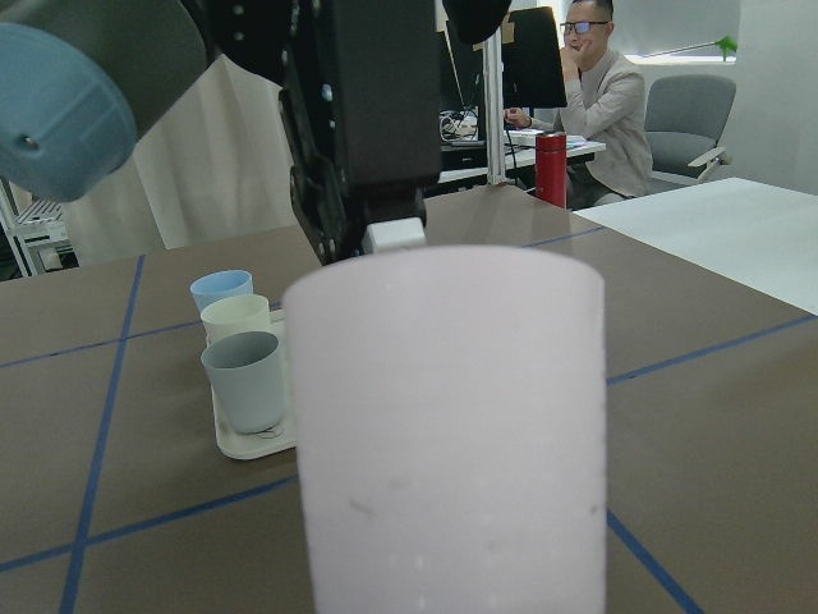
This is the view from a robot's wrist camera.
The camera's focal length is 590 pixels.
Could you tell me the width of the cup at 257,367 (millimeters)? Close to 66 mm.
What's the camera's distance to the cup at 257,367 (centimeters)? It's roughly 55.1 cm from the lens.
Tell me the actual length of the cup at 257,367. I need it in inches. It comes to about 3.9 in.
